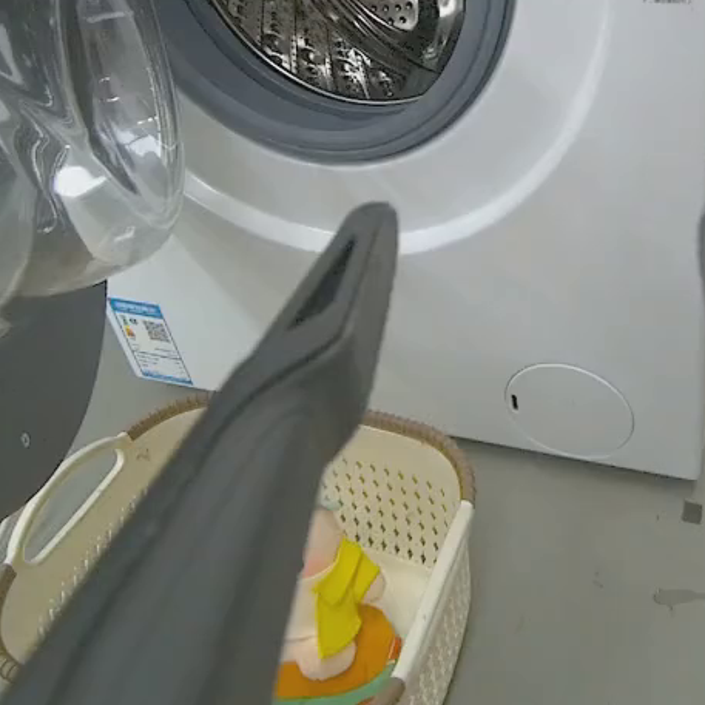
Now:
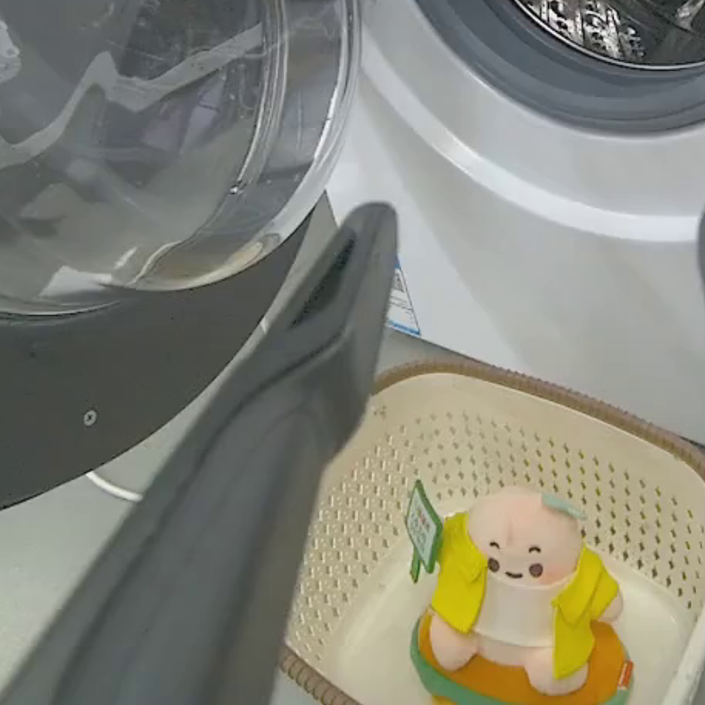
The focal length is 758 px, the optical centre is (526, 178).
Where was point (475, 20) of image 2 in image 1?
[211, 68]
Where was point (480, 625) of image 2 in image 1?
hidden
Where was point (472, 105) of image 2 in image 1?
[216, 147]
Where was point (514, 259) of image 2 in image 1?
[273, 290]
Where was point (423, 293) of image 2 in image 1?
[190, 337]
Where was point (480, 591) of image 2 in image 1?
hidden
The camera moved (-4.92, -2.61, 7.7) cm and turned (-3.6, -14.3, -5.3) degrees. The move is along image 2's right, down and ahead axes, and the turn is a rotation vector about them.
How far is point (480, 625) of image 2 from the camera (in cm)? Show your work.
Match in image 1: hidden, so can't triangulate
Estimated depth: about 45.9 cm
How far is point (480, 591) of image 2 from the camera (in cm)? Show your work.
Match in image 1: hidden, so can't triangulate
Estimated depth: about 45.7 cm
